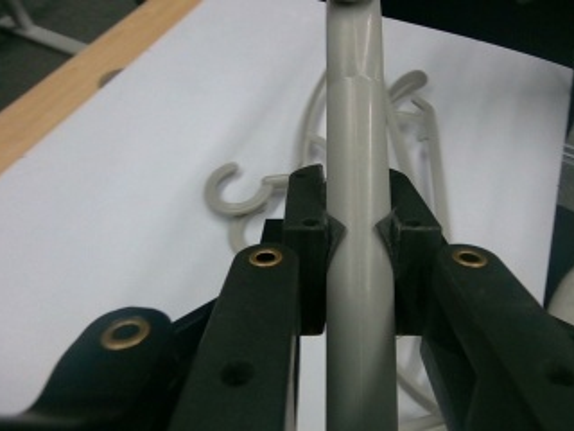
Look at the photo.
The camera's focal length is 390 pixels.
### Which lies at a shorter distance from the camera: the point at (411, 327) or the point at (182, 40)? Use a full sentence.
For the point at (411, 327) versus the point at (182, 40), closer to the camera is the point at (411, 327).

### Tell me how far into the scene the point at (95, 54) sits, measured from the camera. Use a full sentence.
The point at (95, 54) has a depth from the camera of 537 mm.

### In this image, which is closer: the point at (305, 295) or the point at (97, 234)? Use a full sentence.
Looking at the point at (305, 295) and the point at (97, 234), the camera sits closer to the point at (305, 295).

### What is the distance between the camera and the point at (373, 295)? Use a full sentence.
From the viewpoint of this photo, the point at (373, 295) is 87 mm away.

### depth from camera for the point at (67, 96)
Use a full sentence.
The image puts the point at (67, 96) at a depth of 493 mm.

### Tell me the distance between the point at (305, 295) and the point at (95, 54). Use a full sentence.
distance from the point at (305, 295) to the point at (95, 54) is roughly 566 mm

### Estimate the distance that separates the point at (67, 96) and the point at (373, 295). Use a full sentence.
The Euclidean distance from the point at (67, 96) to the point at (373, 295) measures 522 mm.

